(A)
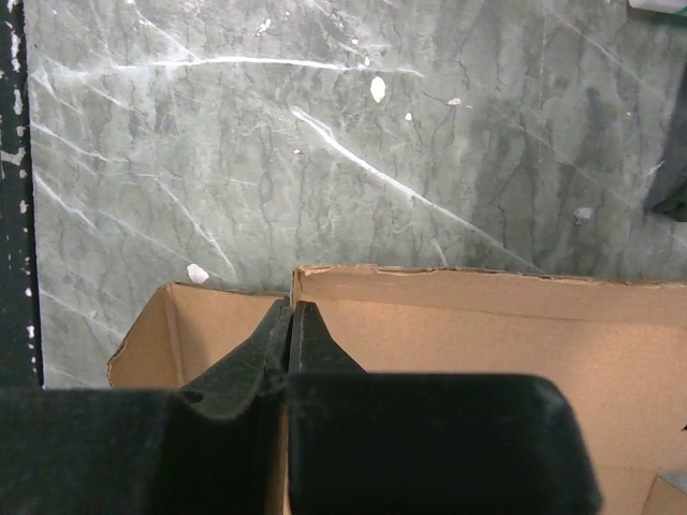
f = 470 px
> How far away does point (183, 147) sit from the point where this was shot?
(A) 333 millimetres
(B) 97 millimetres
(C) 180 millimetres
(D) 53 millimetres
(C)
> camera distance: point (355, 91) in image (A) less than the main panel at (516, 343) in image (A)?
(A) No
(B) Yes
(B)
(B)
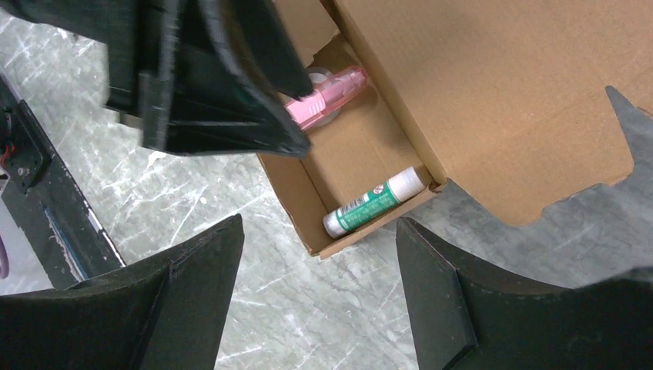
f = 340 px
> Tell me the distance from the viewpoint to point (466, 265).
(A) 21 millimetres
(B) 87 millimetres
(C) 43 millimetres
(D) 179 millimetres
(B)
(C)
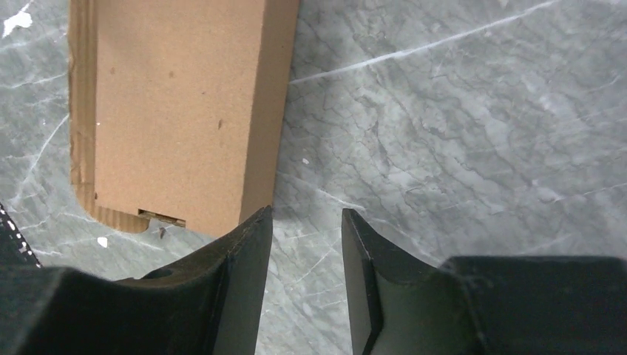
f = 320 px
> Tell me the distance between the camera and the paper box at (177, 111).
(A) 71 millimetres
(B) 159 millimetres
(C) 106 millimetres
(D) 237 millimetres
(B)
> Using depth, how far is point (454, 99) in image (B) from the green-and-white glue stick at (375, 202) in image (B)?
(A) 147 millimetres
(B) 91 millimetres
(B)
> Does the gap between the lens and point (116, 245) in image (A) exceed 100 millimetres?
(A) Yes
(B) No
(A)
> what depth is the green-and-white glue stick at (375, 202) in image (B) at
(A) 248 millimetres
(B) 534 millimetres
(A)
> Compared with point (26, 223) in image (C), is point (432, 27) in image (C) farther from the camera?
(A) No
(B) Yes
(A)
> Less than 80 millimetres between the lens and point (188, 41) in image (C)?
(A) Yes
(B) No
(B)
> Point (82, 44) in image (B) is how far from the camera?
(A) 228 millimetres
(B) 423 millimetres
(B)
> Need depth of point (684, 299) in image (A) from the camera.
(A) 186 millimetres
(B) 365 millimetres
(A)
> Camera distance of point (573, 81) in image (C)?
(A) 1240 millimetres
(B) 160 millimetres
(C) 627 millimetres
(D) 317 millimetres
(B)
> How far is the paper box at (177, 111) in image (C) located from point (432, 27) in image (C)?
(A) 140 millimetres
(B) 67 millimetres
(A)
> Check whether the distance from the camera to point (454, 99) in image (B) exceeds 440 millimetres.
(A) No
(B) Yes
(A)
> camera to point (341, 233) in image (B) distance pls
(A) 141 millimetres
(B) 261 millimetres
(B)
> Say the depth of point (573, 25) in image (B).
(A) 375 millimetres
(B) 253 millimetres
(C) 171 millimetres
(C)
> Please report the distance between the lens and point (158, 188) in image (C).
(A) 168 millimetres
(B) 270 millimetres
(A)
